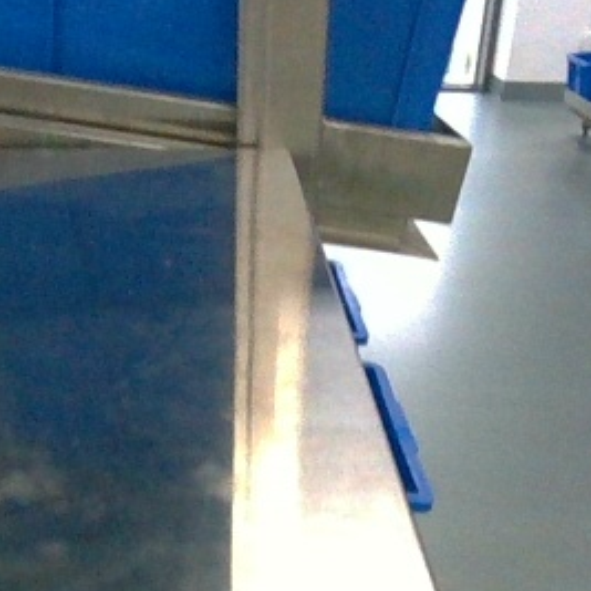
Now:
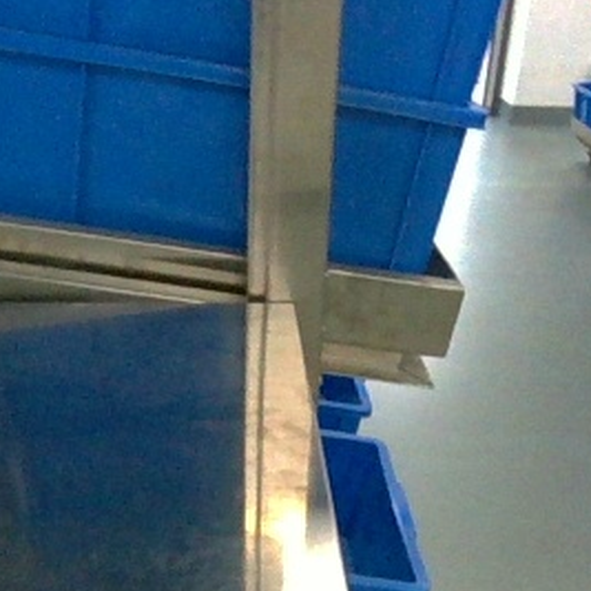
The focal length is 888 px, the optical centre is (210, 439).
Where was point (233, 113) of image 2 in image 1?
out of view
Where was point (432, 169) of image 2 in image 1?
[437, 12]
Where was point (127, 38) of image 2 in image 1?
out of view
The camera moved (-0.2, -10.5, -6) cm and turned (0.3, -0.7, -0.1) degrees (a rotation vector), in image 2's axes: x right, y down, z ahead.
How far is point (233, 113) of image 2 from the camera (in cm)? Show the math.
Same point in image 1: out of view, so can't triangulate
Depth by eye ≈ 74.3 cm
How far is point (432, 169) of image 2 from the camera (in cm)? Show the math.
Same point in image 1: (437, 12)
Lens distortion: small
With the camera's turn undone = (437, 12) rotated by (-0.3, 0.7, 0.1) degrees = (449, 17)
Parallax in y = 17 - 169 = -152 px
Pixels from centre = 17 - 439 = -422 px
Depth = (focal length * move down - pixels from centre * move ahead) / parallax = (888 * (-10.5) - (-422) * (-6)) / (-152) = (-9324 - 2532) / (-152) = -11856 / (-152) = 78.0 cm
